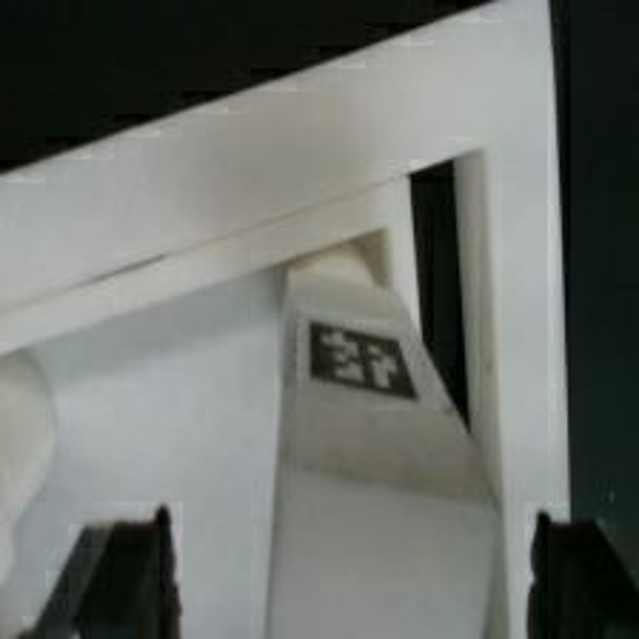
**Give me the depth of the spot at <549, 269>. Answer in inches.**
4.9 in.

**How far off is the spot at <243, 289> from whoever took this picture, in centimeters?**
15.1 cm.

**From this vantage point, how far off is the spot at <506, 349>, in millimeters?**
129 mm.

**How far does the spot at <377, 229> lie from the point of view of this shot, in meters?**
0.123 m.

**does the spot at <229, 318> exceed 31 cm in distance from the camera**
No.

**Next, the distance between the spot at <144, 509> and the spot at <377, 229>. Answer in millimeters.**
102 mm.

